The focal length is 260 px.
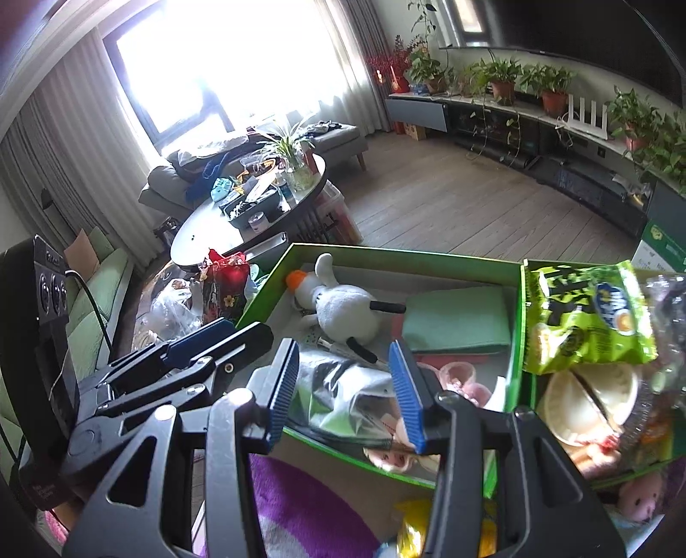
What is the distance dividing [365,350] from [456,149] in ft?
6.14

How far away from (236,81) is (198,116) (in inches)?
17.38

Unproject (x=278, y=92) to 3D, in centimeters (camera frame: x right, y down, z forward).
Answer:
(-58.1, -162.9, 180.6)

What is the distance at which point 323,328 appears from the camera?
27.2 cm

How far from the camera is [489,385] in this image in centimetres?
18.7

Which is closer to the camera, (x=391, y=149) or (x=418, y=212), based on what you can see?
(x=418, y=212)

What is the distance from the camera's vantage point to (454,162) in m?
1.50

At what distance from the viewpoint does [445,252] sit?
3.432ft

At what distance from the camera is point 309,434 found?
20.9 centimetres

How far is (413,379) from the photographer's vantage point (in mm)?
85

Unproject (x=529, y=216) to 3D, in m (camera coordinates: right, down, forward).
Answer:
(0.864, -0.304, 0.998)

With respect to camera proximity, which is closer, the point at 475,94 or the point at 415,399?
the point at 415,399

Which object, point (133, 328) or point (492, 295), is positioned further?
point (133, 328)

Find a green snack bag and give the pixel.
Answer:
(588, 318)

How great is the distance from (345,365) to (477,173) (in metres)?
1.54

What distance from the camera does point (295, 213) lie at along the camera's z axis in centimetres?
82.0

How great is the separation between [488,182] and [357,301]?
1.39 m

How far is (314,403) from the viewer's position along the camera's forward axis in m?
0.21
